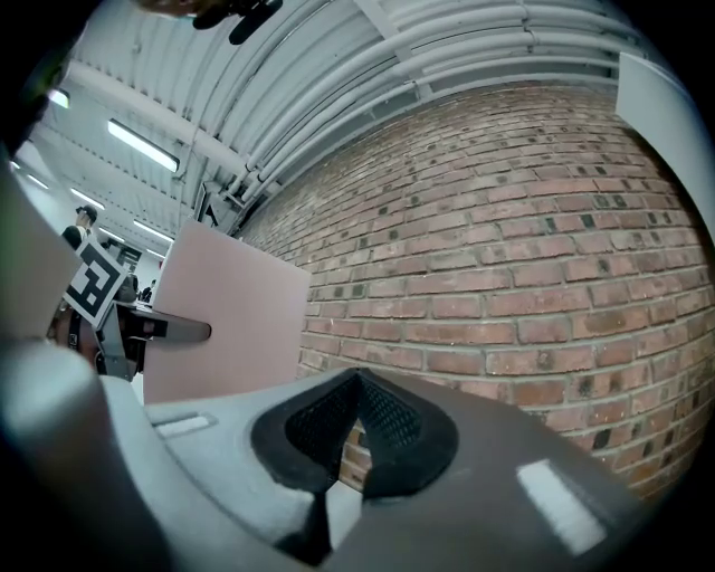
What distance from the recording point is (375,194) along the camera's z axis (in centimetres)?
64.2

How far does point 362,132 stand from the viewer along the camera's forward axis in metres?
1.025

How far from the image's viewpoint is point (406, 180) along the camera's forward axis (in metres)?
0.572

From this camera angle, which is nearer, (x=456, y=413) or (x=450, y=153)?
(x=456, y=413)

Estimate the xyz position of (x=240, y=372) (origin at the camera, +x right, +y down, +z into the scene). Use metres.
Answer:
(-0.181, 0.136, 0.213)

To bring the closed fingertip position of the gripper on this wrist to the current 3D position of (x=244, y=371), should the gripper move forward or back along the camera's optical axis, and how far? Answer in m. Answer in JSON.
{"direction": "forward", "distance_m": 0.111}

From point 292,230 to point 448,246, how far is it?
0.909 meters

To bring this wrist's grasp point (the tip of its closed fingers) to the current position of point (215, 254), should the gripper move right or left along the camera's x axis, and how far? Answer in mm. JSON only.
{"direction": "left", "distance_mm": 205}

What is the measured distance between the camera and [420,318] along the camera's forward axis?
0.389m

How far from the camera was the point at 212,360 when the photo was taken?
0.610 feet

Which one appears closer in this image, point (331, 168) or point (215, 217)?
point (331, 168)

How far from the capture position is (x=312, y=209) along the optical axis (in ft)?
3.061

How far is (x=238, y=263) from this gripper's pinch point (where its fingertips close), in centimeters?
23.9

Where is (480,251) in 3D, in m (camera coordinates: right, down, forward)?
(0.294, -0.078, 0.349)

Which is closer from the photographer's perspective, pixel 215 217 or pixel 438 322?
pixel 438 322

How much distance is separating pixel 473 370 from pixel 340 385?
0.333 metres

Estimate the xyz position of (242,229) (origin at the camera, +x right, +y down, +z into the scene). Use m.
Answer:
(-1.740, -0.835, 2.208)

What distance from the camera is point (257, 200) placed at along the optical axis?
2.095m

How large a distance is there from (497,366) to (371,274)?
0.400 m

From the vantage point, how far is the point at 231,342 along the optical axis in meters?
0.212

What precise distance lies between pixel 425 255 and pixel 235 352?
465 millimetres

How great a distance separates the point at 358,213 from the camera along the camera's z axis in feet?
2.167

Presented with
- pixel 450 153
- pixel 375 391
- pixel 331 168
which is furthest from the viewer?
pixel 331 168

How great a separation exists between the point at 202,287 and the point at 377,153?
3.168 ft

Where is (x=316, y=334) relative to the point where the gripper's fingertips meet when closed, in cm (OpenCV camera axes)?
(-13.7, 12.1, 46.1)

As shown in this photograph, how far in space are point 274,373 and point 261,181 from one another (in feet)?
6.216

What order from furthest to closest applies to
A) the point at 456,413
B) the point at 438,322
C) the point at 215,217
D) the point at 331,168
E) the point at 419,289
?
the point at 215,217 → the point at 331,168 → the point at 419,289 → the point at 438,322 → the point at 456,413
